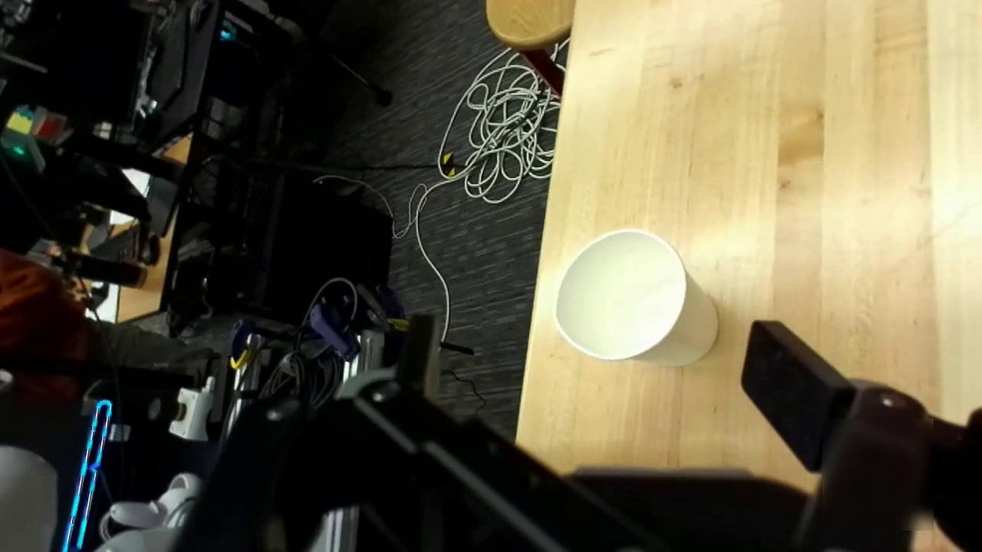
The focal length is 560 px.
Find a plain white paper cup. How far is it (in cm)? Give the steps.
Position in the image: (635, 313)
Endpoints: (559, 289), (712, 302)
Size in pixels = √((712 − 559)² + (302 − 289)²) = 154 px
Actual size ≈ 9.3 cm
Distance from the camera = focal length × actual size ÷ size in pixels = 560 × 9.3 ÷ 154 = 33.8 cm
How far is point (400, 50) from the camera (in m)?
2.707
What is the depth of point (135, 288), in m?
2.249
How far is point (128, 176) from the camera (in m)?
2.385
